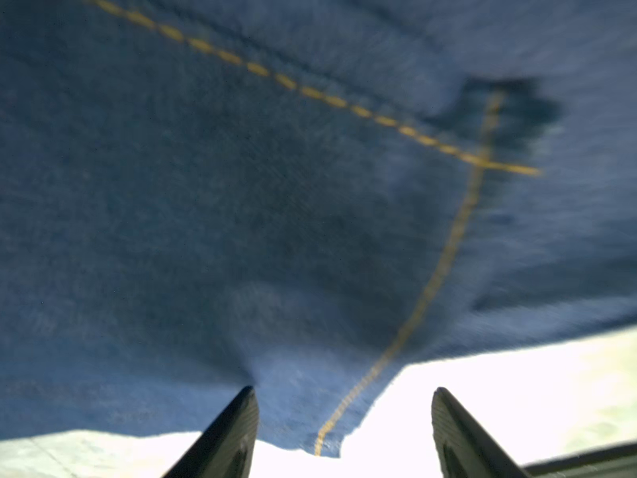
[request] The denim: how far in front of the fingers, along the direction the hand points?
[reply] approx. 0.3 inches
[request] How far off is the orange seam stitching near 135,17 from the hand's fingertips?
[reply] approx. 4.3 inches
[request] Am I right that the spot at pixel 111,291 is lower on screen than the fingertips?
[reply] no
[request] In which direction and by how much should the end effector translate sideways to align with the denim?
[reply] left by 1.4 inches
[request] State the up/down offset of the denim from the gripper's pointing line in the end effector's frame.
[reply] up by 2.3 inches
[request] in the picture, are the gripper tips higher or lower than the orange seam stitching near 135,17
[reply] lower
